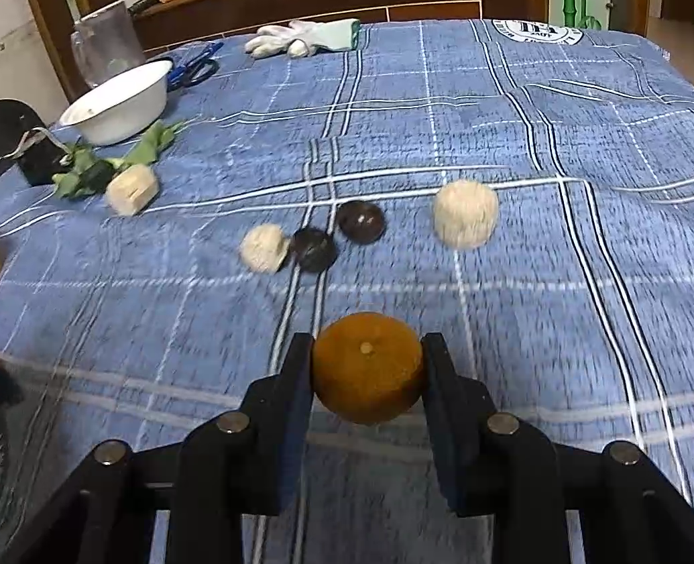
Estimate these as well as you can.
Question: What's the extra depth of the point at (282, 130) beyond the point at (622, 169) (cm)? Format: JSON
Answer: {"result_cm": 10.5}

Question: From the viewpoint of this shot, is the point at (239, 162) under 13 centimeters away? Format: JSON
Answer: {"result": false}

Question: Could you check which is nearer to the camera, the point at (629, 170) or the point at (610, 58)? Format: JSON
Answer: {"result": "point at (629, 170)"}

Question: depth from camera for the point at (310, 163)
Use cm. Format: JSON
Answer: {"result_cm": 27.7}

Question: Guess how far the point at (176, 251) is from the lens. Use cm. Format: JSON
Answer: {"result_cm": 24.6}

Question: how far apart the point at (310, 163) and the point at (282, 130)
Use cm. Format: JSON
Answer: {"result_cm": 8.3}

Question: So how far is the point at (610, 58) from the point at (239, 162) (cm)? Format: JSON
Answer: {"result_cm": 40.5}

